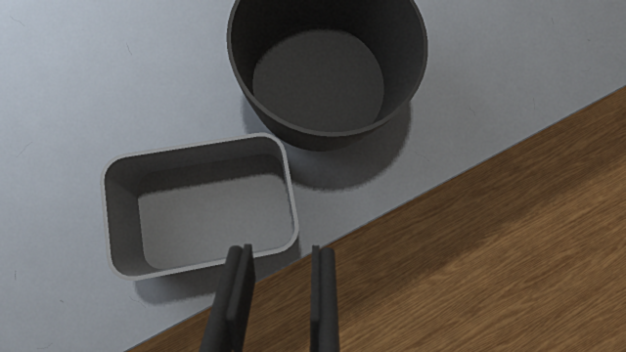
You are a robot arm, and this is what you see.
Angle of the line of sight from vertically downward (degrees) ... 11
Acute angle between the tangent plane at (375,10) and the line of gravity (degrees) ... 7
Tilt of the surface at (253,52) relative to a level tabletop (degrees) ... 82
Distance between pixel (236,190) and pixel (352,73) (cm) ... 21
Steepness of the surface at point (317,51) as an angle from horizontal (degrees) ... 0
